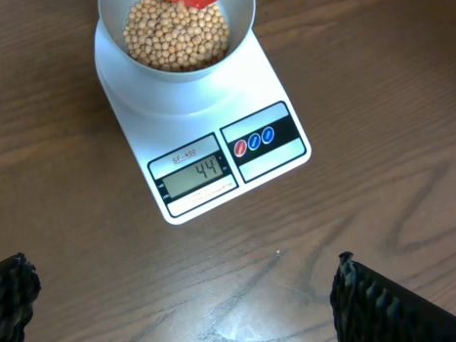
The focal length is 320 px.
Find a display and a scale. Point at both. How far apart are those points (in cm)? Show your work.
Display: pixel (202, 171), depth ≈ 28.7 cm
Scale: pixel (214, 131), depth ≈ 28.9 cm
Difference across the image ≈ 3.8 cm
Depth difference = 28.9 - 28.7 = 0.2 cm
Distance = √(difference across the image² + depth difference²) = √(3.8² + 0.2²) = 3.8 cm
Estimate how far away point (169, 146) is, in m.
0.284
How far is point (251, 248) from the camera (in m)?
0.295
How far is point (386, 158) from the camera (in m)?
0.315
